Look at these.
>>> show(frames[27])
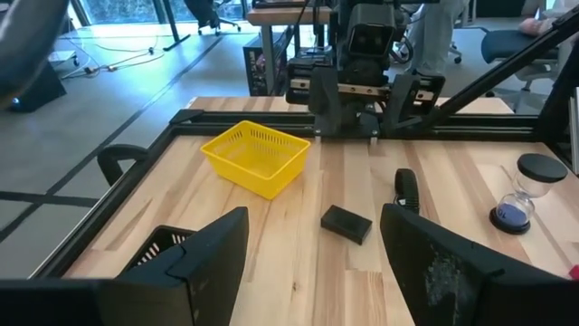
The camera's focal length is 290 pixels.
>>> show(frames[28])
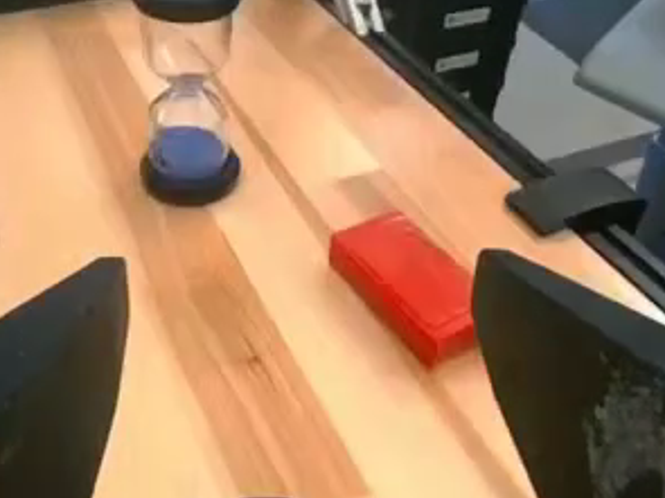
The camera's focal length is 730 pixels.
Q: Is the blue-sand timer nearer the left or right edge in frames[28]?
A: Left
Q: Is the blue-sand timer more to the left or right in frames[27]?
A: Right
